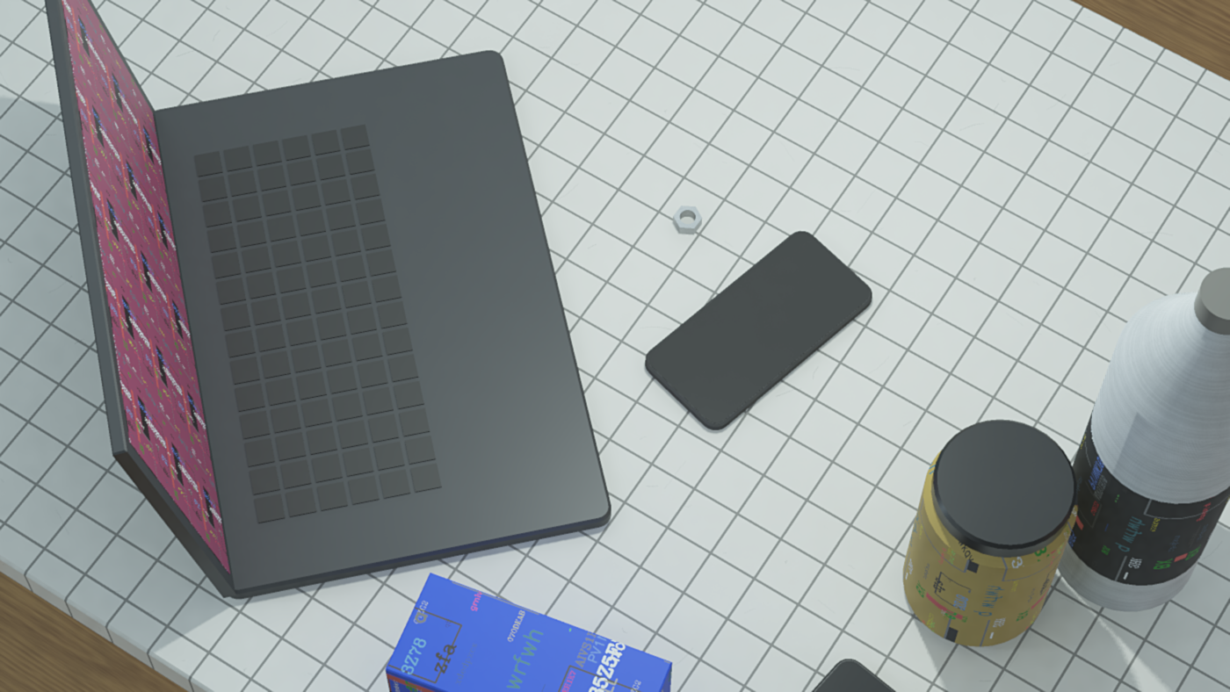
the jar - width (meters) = 0.08
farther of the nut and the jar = nut
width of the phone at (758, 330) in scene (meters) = 0.07
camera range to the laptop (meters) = 1.68
